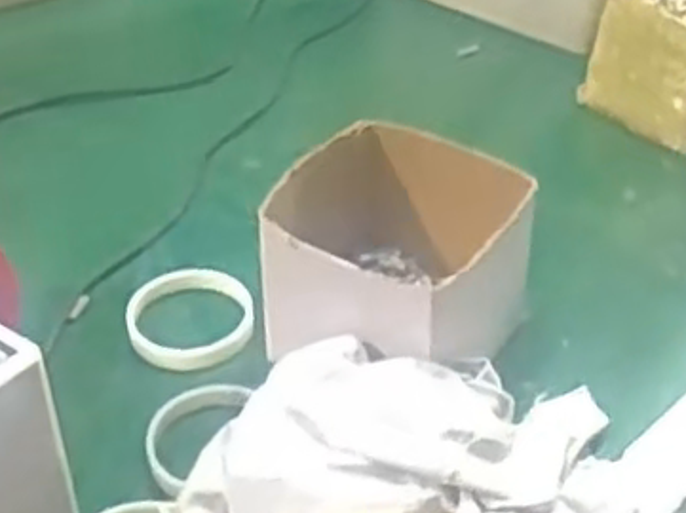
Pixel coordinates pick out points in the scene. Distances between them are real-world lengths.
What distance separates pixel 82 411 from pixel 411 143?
0.895 ft

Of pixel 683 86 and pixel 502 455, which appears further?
pixel 683 86

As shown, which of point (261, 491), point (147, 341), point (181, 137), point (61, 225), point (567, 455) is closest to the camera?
point (261, 491)

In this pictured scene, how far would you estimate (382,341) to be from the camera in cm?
70.2

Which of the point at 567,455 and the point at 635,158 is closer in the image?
the point at 567,455

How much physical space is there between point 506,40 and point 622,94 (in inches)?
6.25

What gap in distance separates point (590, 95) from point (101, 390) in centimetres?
49.3

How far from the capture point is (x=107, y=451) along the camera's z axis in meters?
0.725

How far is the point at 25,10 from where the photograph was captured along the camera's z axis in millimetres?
1139

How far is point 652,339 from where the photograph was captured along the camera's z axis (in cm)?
81.9

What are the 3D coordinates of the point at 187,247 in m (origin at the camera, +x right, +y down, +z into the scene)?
(-0.116, -0.006, 0.896)

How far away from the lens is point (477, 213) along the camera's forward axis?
79.2 centimetres

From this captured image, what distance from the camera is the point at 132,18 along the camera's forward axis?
114.2 centimetres

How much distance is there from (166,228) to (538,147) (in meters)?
0.307

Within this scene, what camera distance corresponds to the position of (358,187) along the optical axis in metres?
0.807

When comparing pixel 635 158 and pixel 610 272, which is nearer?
pixel 610 272

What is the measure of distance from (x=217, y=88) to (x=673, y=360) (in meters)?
0.473

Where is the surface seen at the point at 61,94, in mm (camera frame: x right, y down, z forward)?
(-241, -139, 1038)

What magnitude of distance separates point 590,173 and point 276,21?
1.182 feet

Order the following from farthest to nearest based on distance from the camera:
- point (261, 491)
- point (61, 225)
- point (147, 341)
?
point (61, 225)
point (147, 341)
point (261, 491)

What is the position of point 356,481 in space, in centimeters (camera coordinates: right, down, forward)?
(0.7, 11.9, 63.3)

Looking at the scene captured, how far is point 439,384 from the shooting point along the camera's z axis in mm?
690

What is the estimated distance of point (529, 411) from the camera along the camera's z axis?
2.375 ft
